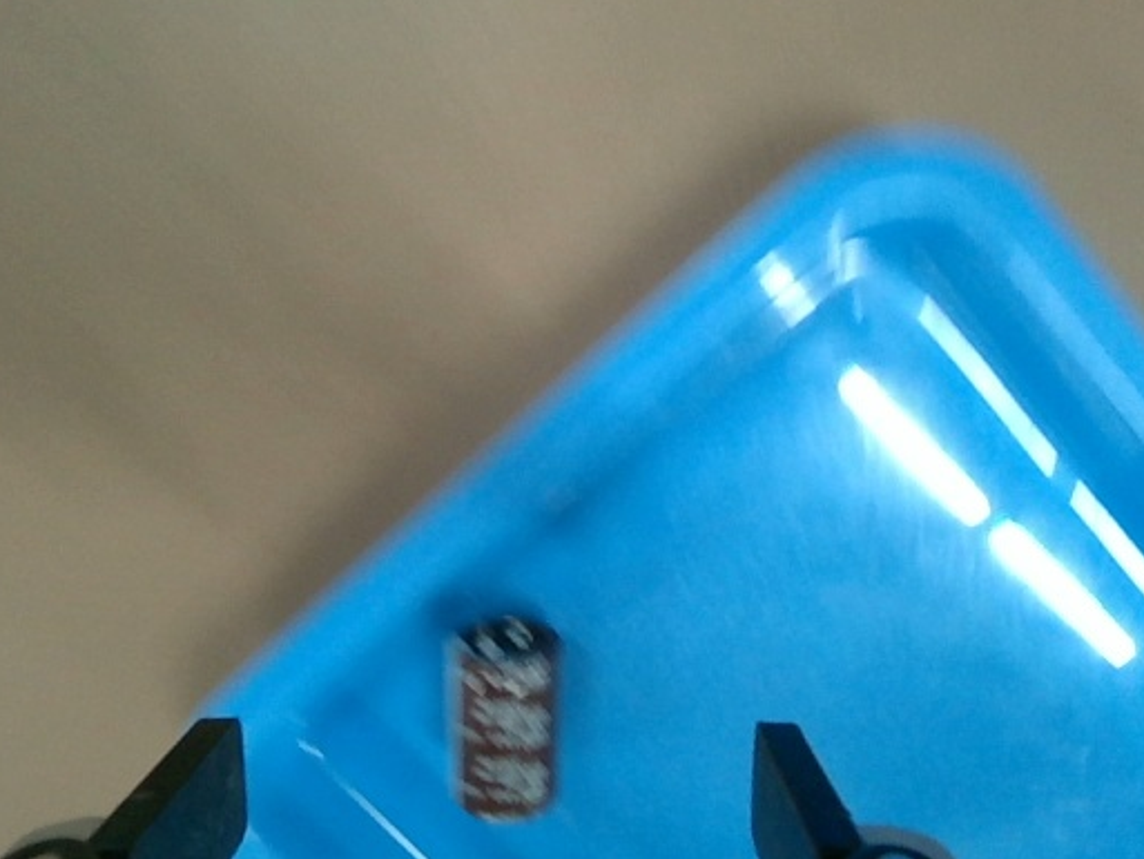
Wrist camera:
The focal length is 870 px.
Along the camera's viewing axis, the tray is 23.3 cm out.
The real width of the dark-brown electrolytic capacitor is roughly 2.6 cm.
Along its longest axis, the dark-brown electrolytic capacitor measures 5.2 cm.
